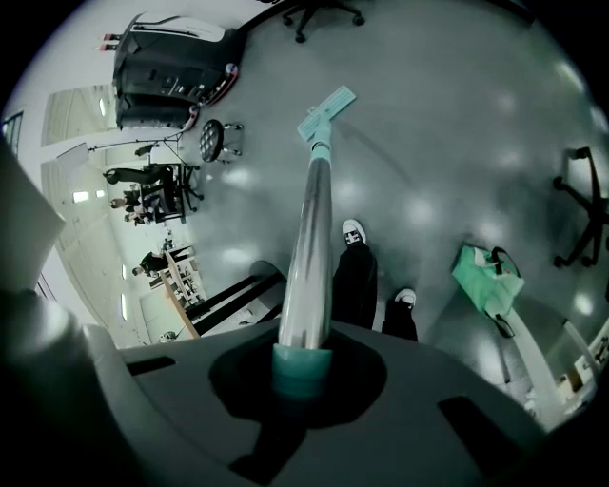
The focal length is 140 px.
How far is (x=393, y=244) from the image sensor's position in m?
0.649

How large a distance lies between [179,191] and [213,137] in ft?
4.291

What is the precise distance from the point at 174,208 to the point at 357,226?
3.180 m

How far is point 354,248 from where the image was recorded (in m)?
0.667

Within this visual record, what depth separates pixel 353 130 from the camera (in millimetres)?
576

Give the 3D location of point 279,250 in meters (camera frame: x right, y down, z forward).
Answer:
(-0.195, 0.046, 1.079)

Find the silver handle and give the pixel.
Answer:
[313,229]

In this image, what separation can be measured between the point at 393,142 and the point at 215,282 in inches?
111.01

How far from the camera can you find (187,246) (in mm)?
2695

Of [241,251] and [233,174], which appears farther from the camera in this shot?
[241,251]

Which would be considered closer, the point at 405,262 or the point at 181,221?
the point at 405,262

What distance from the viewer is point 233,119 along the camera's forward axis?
0.929m

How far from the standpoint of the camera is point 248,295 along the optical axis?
0.923 meters

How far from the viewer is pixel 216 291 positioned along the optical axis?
7.658ft

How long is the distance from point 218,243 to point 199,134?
1.404 m

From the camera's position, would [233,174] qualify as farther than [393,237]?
Yes

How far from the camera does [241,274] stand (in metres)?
1.541

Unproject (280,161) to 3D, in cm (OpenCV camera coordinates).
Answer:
(-15.8, -53.5, 83.8)
